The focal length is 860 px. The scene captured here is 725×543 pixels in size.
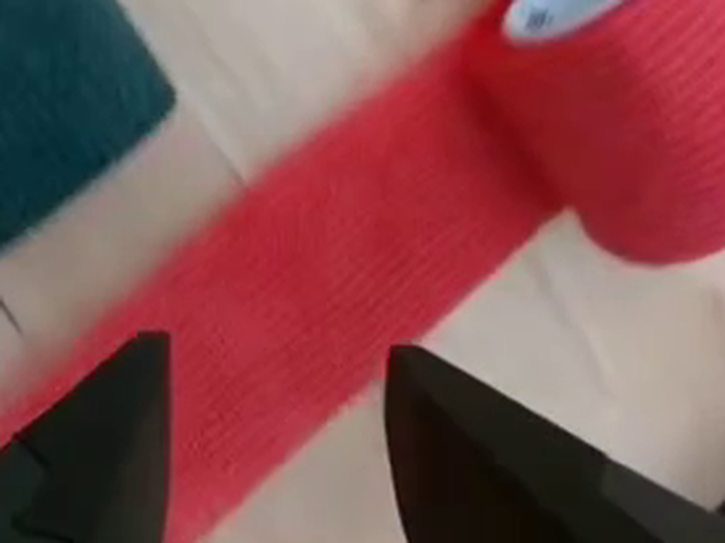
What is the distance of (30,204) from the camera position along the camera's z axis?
0.342 feet

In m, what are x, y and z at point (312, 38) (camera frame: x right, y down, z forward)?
(-0.010, -0.044, 0.160)

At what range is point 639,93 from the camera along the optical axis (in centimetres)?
15.5

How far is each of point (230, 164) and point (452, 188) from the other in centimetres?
4.7

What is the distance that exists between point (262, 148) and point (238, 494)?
68mm

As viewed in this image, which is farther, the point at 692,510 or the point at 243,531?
the point at 243,531

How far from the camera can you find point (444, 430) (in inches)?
3.46

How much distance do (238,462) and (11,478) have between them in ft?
0.348

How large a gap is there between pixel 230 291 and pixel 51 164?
6.2cm

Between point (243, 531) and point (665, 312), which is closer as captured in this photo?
point (243, 531)

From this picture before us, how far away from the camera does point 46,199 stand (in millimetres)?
105

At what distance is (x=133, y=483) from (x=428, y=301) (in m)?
0.115

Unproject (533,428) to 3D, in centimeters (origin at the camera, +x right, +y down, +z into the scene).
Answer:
(1.5, 1.4, 8.4)

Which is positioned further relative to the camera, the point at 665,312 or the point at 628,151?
the point at 665,312

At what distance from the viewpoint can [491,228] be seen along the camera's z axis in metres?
0.183

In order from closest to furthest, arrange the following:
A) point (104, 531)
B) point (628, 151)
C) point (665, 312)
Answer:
1. point (104, 531)
2. point (628, 151)
3. point (665, 312)

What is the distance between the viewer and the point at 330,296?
171 millimetres

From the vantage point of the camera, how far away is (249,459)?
6.64 inches

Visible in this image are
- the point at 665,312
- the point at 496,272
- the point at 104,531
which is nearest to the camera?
the point at 104,531

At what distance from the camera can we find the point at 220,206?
158 millimetres

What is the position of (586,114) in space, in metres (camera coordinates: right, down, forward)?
(0.040, -0.029, 0.164)

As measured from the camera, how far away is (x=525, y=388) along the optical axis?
19.7 centimetres

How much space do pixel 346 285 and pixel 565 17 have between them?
64 millimetres
